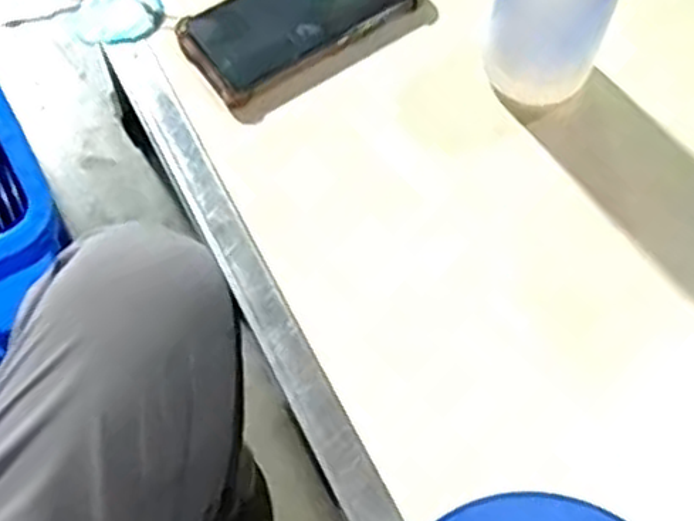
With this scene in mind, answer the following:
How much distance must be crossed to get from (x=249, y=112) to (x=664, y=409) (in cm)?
30.4

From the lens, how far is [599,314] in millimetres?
545

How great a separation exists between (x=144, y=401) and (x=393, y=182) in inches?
8.01

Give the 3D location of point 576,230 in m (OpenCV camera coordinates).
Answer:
(0.139, -0.018, 0.561)

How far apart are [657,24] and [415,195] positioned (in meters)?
0.208

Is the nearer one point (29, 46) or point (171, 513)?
point (171, 513)

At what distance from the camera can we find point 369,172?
57.4 cm

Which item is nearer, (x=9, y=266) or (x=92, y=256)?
(x=92, y=256)

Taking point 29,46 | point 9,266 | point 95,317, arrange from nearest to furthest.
point 95,317 < point 9,266 < point 29,46

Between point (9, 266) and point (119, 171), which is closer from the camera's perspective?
point (9, 266)

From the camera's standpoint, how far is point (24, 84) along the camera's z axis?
1.181m

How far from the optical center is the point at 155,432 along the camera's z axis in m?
0.490

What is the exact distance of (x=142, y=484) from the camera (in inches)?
19.22

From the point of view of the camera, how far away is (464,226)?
1.863 ft

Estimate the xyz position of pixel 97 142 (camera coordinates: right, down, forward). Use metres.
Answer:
(-0.312, -0.147, 1.131)

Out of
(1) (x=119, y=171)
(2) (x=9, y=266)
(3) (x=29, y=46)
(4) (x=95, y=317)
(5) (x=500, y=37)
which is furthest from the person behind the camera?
(3) (x=29, y=46)

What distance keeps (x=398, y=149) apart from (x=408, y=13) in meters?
0.111

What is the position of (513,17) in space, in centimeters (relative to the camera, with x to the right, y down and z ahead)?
(9.8, -14.4, 54.0)

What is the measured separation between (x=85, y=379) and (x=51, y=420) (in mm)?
26

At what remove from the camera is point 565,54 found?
553 mm

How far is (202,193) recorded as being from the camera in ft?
1.832

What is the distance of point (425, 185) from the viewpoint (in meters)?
0.574

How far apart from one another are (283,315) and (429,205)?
118 millimetres
